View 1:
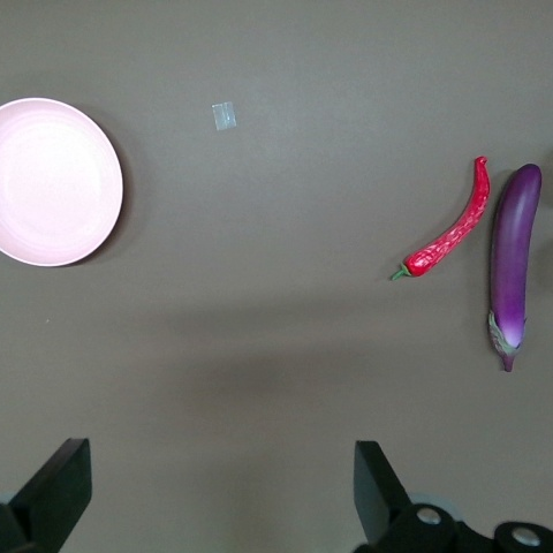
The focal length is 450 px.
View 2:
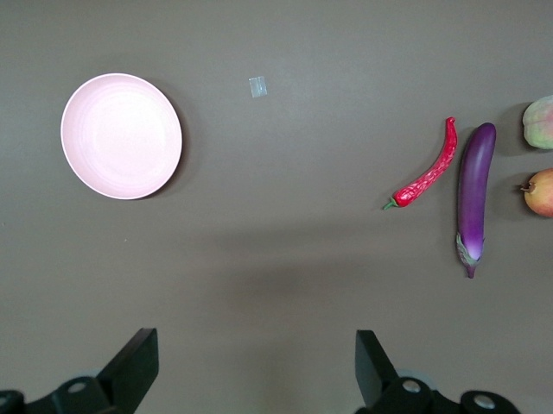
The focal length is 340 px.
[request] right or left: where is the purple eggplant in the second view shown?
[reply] Right
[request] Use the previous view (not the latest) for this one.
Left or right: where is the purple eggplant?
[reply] Right
